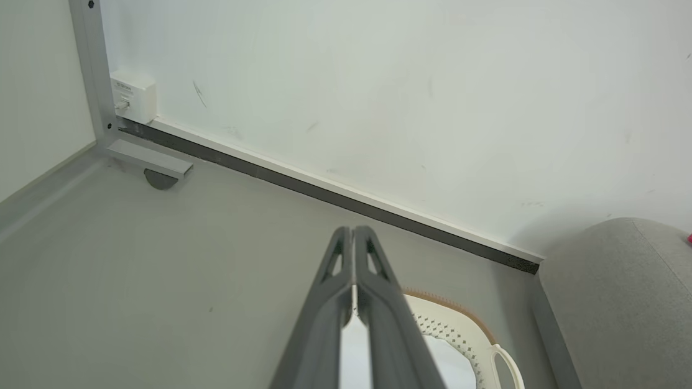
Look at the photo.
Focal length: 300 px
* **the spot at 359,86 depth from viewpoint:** 63.4 cm.
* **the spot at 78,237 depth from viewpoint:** 52.5 cm.
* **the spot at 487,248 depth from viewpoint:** 83.4 cm.
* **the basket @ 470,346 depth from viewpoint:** 49.3 cm.
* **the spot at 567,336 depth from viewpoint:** 56.5 cm.
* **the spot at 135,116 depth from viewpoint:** 68.8 cm.
